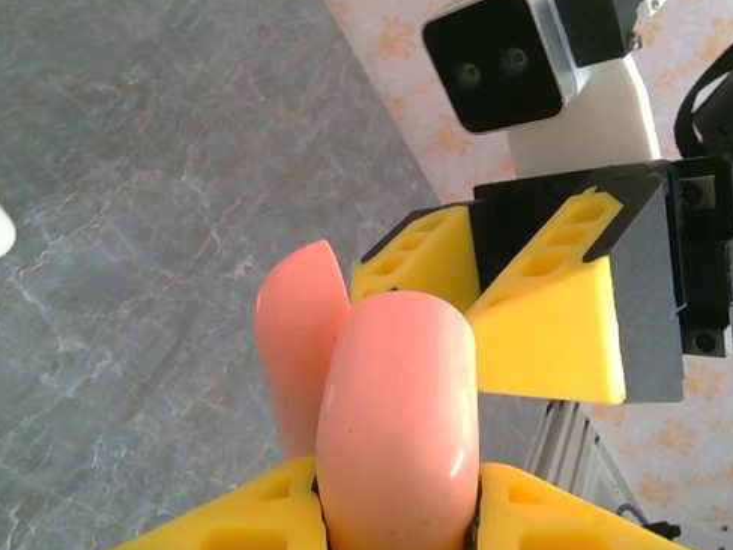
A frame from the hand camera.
Depth reading at the spot at pixel (403, 513)? Round it.
Answer: 7 cm
Which is closest to the camera between the spot at pixel (508, 322) and the spot at pixel (194, 400)?
Answer: the spot at pixel (508, 322)
Relative to the spot at pixel (214, 376), how far back does the spot at pixel (158, 54) sit? Round it.
Answer: 8 cm
So how far is the spot at pixel (403, 513) from the spot at pixel (194, 400)? Round it.
Answer: 31 cm
Relative to the camera, is the spot at pixel (301, 507) farther off than the spot at pixel (209, 433)? Yes or no?
Answer: no
how far is the spot at pixel (214, 376) from the spot at pixel (158, 54) in real life
Round it.
Answer: 25 cm
